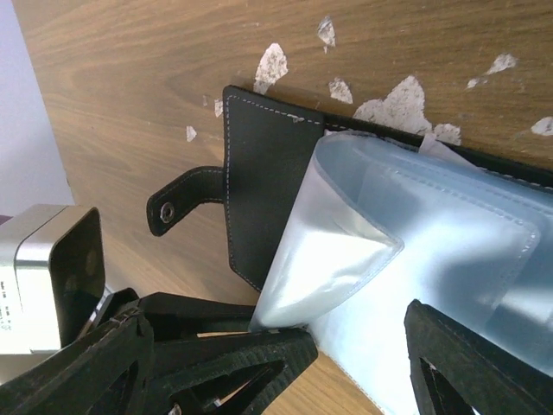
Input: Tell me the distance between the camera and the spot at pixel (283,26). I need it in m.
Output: ~0.123m
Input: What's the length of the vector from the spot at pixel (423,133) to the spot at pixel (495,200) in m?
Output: ~0.028m
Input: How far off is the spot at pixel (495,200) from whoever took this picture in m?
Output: ~0.083m
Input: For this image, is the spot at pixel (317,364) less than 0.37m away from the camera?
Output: yep
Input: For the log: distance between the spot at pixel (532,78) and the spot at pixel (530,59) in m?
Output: ~0.004m
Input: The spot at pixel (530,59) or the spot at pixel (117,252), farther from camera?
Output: the spot at pixel (117,252)
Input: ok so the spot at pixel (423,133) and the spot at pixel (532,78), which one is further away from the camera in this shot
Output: the spot at pixel (423,133)
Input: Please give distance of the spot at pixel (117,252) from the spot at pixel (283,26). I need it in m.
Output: ~0.349m
